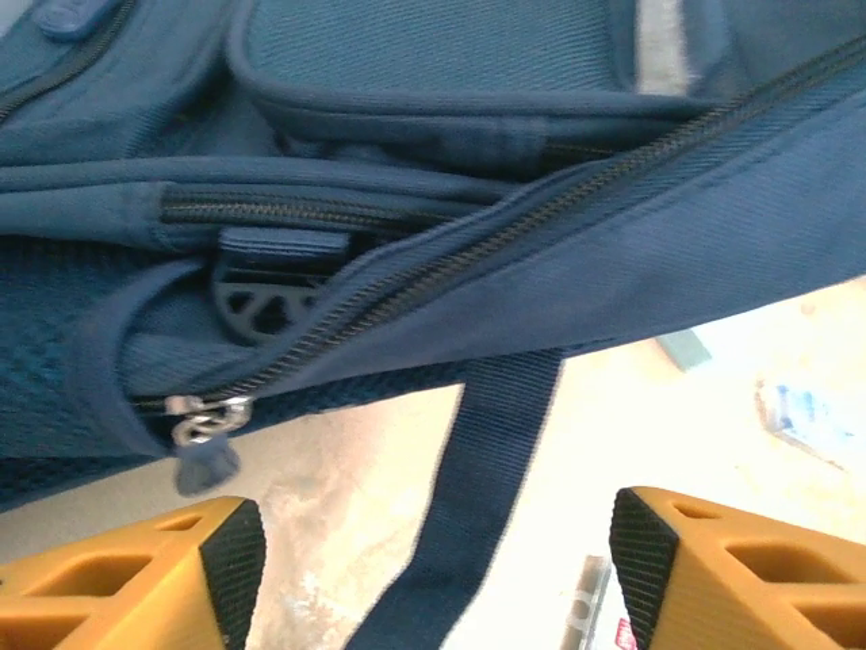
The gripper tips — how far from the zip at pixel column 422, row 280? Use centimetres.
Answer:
Approximately 4.1 centimetres
